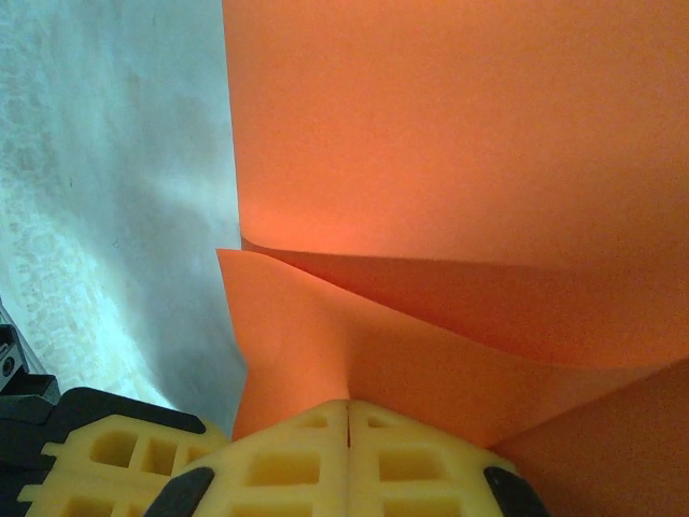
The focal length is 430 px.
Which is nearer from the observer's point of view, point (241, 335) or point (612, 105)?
point (612, 105)

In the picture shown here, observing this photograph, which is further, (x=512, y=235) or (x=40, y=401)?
(x=40, y=401)

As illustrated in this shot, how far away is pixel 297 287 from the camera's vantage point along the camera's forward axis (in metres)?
0.096

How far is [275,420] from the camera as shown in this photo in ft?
0.375

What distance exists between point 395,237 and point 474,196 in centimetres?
1.7

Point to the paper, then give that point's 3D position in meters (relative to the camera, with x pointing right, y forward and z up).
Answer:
[431, 129], at (0.014, 0.067, 0.021)

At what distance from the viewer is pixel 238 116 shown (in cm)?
10.1

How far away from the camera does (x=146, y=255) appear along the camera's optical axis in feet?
0.524

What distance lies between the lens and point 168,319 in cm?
15.8

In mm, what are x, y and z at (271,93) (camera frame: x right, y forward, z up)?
(-16, 91, 37)

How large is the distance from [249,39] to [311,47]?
21 millimetres

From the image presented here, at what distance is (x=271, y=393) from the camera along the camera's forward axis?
114mm

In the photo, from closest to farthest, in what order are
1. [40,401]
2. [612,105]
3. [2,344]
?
[612,105], [40,401], [2,344]

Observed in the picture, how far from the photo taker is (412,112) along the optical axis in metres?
0.068

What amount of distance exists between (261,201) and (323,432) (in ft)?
0.179

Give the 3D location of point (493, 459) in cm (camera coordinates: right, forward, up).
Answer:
(2.3, 6.6, -3.1)

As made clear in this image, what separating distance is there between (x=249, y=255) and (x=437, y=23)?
6.9 cm

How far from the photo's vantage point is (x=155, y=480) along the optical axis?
10.7 centimetres
